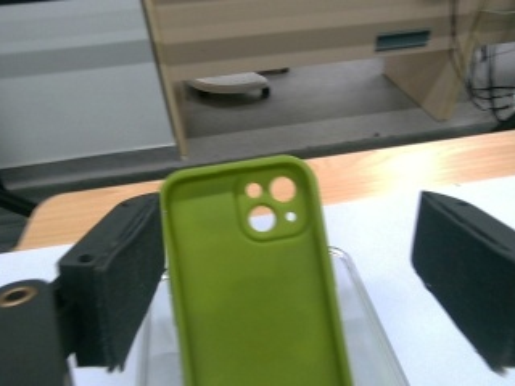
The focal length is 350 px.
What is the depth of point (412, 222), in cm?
28.2
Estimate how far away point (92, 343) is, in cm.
6.7
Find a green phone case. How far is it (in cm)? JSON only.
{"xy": [256, 309], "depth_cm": 16.4}
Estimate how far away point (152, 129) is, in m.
1.37
